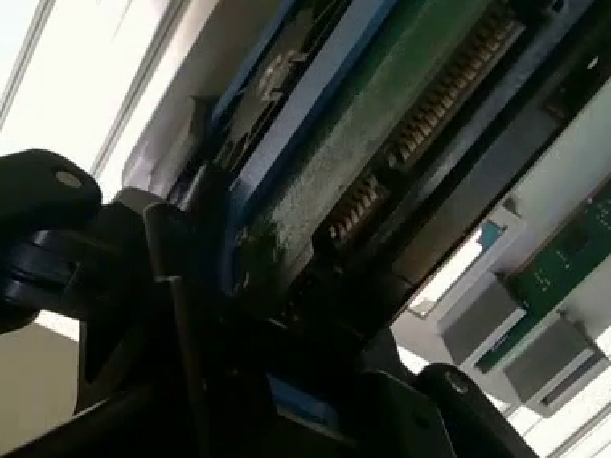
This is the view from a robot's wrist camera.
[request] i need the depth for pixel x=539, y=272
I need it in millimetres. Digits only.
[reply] 261
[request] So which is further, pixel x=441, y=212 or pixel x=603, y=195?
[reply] pixel x=603, y=195
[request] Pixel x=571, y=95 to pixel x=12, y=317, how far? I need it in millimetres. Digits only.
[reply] 96
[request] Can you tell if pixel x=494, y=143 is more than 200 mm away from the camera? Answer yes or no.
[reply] No.
